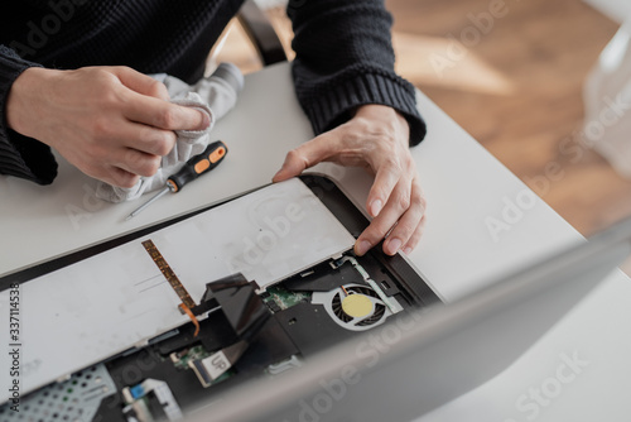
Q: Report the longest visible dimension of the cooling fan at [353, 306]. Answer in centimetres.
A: Roughly 6.8 centimetres.
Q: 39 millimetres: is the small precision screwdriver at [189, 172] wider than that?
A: No.
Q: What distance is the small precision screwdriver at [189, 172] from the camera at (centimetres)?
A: 89.2 centimetres.
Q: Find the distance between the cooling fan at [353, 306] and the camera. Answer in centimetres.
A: I'd say 78.1 centimetres.
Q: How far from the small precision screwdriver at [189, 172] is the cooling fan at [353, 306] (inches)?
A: 8.8 inches
